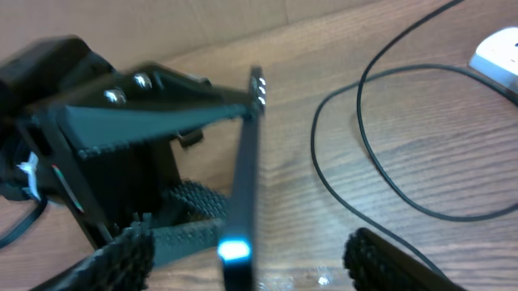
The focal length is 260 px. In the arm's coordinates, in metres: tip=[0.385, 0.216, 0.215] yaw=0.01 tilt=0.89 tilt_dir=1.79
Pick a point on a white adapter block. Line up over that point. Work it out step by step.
White adapter block: at (494, 61)
Going straight down, the gripper lands at: (306, 258)
Offset right in the image ~ 0.228 m
Offset up in the image ~ 0.206 m
Image right, in the arm's axes = (cos(yaw), sin(yaw)) = (cos(0.01), sin(0.01)) = (1.000, 0.010)
Image up, in the arm's axes = (-sin(yaw), cos(yaw)) = (-0.010, 1.000)
Move = offset right * image right + offset up * image up = 0.228 * (1.000, 0.010) + 0.206 * (-0.010, 1.000) = (0.226, 0.208) m
Goal = tip + move = (0.385, 0.216) + (0.226, 0.208) = (0.611, 0.424) m
Length of the move = sqrt(0.226**2 + 0.208**2) = 0.307 m
Lined up before the move (within 0.02 m)? 0.307 >= 0.02, so no
